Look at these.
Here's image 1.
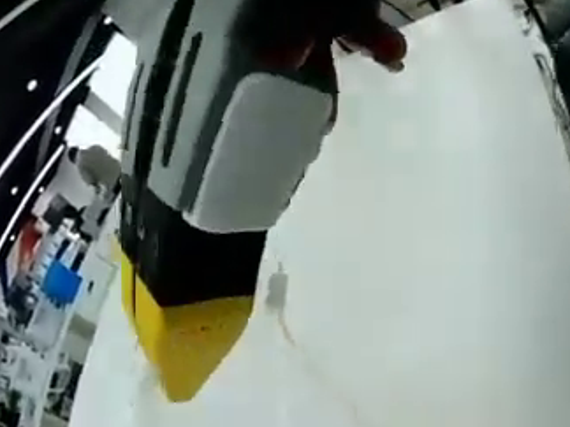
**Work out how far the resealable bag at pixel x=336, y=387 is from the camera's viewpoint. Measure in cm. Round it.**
The camera sees the resealable bag at pixel x=336, y=387 at a depth of 25 centimeters.

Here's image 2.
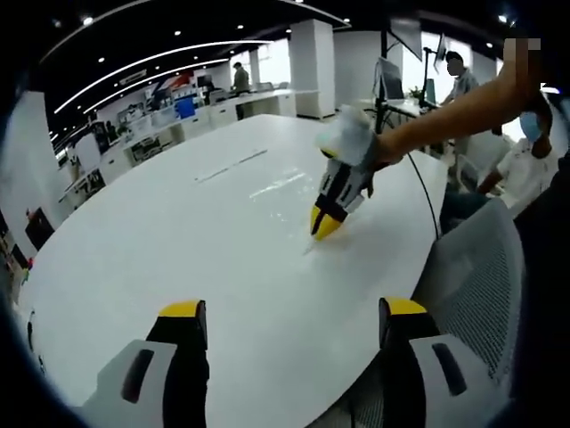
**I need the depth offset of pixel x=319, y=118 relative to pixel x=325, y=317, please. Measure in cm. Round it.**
Compared with pixel x=325, y=317, pixel x=319, y=118 is farther from the lens by 378 centimeters.

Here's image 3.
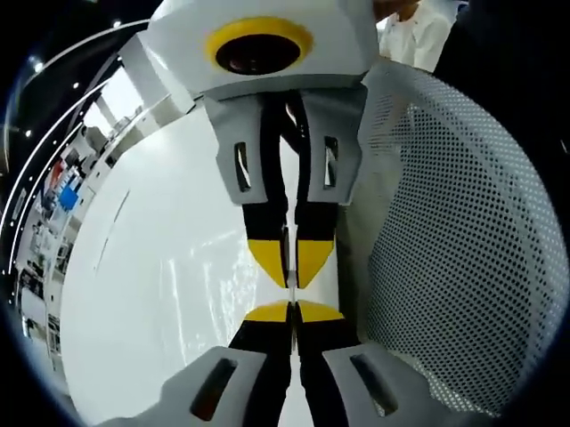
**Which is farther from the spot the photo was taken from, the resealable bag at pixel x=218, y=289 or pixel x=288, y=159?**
Comparing the resealable bag at pixel x=218, y=289 with pixel x=288, y=159, the object at greater depth is pixel x=288, y=159.

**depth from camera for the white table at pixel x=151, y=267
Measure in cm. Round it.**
The camera sees the white table at pixel x=151, y=267 at a depth of 24 centimeters.

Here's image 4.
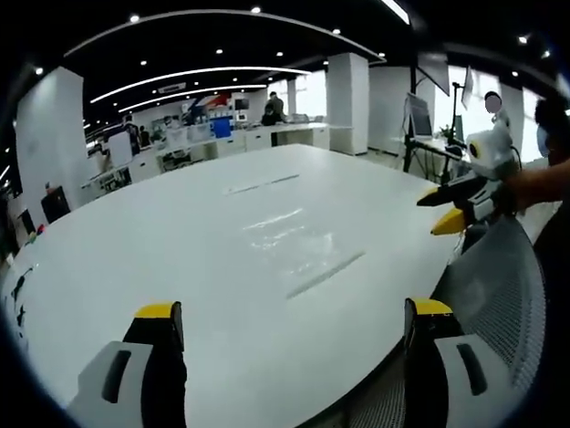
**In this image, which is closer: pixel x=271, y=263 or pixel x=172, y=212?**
Weighing pixel x=271, y=263 against pixel x=172, y=212 for camera distance, the nearer is pixel x=271, y=263.

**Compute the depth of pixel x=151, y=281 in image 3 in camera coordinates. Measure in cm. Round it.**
Relative to the camera, pixel x=151, y=281 in image 3 sits at a depth of 23 centimeters.

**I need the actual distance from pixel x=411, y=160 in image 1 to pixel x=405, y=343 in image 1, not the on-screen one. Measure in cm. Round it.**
The estimated distance from pixel x=405, y=343 in image 1 to pixel x=411, y=160 in image 1 is 19 centimeters.

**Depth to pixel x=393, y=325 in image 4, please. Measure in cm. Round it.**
Looking through the camera, pixel x=393, y=325 in image 4 is about 20 centimeters away.

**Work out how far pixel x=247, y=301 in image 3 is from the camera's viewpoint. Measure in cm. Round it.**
The z-distance from the camera to pixel x=247, y=301 in image 3 is 18 centimeters.

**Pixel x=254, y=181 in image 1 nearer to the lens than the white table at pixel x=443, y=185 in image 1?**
Yes

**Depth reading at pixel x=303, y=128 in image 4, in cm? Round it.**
Measured from the camera, pixel x=303, y=128 in image 4 is 308 centimeters away.

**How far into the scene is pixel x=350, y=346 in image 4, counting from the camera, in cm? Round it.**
The distance between the lens and pixel x=350, y=346 in image 4 is 19 centimeters.

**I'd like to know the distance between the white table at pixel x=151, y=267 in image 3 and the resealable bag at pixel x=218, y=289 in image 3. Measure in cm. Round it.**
Measured in 3D, the distance from the white table at pixel x=151, y=267 in image 3 to the resealable bag at pixel x=218, y=289 in image 3 is 15 centimeters.

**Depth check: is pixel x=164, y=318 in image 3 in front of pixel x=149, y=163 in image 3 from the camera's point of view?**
Yes

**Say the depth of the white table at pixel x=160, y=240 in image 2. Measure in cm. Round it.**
The white table at pixel x=160, y=240 in image 2 lies at roughly 34 centimeters from the camera.

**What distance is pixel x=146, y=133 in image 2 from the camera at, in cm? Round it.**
Along the camera's viewing axis, pixel x=146, y=133 in image 2 is 163 centimeters out.

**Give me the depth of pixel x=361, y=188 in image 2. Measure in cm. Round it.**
Looking through the camera, pixel x=361, y=188 in image 2 is about 26 centimeters away.

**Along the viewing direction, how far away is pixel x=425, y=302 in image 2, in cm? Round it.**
Pixel x=425, y=302 in image 2 has a depth from the camera of 20 centimeters.

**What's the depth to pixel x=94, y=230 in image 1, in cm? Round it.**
The depth of pixel x=94, y=230 in image 1 is 374 centimeters.

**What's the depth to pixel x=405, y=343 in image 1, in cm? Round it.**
The scene depth at pixel x=405, y=343 in image 1 is 23 centimeters.

